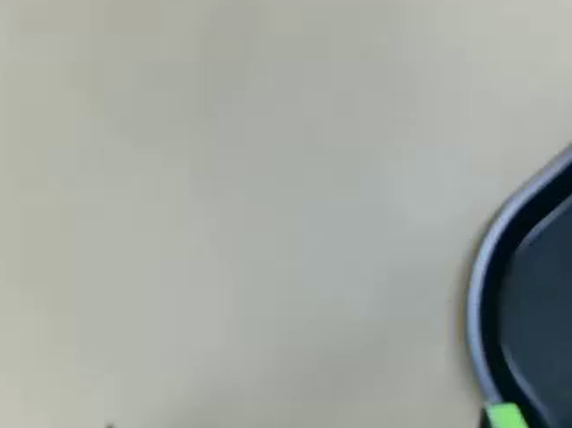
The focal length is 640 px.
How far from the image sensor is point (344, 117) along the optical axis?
0.818 feet

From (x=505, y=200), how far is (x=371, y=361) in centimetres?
7.8

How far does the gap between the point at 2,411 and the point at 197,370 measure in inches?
3.53

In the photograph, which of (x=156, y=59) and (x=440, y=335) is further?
(x=156, y=59)

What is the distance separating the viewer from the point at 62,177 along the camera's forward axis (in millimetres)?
262

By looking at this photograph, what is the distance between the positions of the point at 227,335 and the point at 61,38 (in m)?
0.15

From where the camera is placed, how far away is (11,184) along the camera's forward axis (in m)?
0.27

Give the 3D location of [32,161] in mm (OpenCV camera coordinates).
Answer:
(-110, -23, 266)

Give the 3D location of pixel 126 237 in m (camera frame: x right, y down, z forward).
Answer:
(-0.064, 0.010, 0.253)

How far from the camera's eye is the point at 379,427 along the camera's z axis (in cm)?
22.6

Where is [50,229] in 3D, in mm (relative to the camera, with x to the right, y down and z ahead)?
(-99, 6, 259)

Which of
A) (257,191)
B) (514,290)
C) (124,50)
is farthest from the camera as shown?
(124,50)

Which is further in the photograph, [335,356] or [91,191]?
[91,191]

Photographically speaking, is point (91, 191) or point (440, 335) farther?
point (91, 191)

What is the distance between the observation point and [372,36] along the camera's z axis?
25.4cm

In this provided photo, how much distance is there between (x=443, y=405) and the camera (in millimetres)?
224

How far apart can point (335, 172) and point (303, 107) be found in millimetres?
30

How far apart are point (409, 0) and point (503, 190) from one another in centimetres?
8.7

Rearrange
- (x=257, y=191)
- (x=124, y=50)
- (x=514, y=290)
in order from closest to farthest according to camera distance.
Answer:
1. (x=514, y=290)
2. (x=257, y=191)
3. (x=124, y=50)

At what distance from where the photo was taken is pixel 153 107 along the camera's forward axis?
0.26m

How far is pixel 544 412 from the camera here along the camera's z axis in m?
0.21

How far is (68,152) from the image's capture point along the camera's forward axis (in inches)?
10.40

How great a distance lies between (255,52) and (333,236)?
0.271 feet
